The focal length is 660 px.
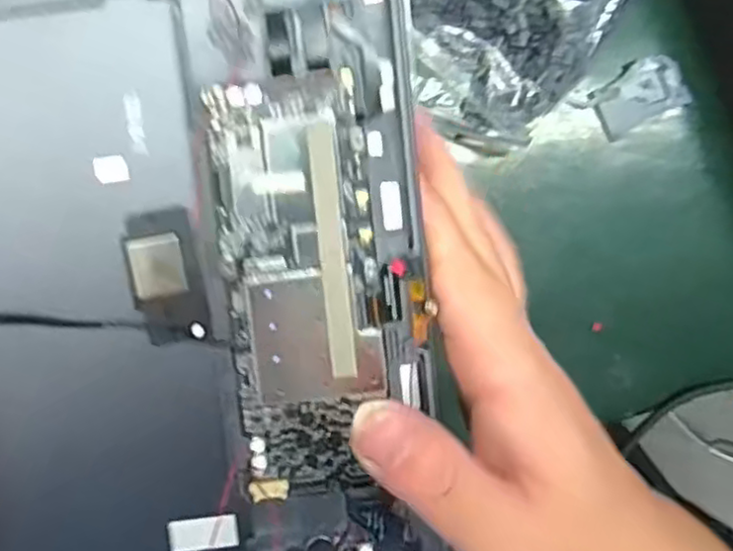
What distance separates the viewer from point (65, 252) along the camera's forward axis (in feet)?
0.62

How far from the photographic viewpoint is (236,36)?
17.7cm

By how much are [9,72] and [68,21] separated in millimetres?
23

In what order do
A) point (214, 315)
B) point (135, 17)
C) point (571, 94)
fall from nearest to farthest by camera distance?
point (135, 17) < point (214, 315) < point (571, 94)

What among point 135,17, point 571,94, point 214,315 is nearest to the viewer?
point 135,17

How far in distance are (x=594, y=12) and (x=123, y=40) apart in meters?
0.30

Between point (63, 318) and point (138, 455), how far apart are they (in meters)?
0.05

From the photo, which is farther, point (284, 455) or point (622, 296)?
point (622, 296)

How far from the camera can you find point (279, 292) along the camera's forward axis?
0.643ft

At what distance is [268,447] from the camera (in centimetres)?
20.6

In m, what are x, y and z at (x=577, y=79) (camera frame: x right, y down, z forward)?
(0.114, -0.111, 0.393)

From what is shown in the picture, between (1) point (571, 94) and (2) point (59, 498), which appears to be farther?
(1) point (571, 94)

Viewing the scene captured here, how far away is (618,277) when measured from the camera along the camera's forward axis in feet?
1.35

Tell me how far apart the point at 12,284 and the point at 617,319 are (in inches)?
12.99

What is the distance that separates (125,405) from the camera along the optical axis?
0.646 ft

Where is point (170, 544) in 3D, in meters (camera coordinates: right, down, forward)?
(-0.062, 0.082, 0.208)

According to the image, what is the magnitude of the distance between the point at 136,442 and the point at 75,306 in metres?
0.05

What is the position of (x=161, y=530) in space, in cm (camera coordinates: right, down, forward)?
(-6.4, 7.8, 20.7)

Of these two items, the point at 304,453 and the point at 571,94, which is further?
the point at 571,94

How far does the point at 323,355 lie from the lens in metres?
0.20

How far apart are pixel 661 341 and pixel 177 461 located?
0.30m

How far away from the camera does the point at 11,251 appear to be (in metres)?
0.18

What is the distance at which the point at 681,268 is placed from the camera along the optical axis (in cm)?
41.6
